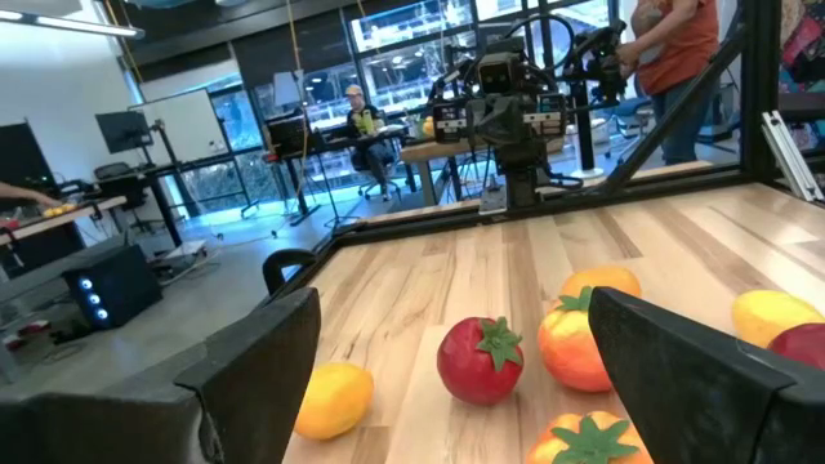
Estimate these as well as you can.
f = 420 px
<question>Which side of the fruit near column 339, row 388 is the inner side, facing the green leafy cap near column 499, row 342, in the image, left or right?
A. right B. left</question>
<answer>A</answer>
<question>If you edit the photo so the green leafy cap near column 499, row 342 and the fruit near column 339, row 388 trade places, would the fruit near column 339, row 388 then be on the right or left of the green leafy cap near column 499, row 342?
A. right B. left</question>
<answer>A</answer>
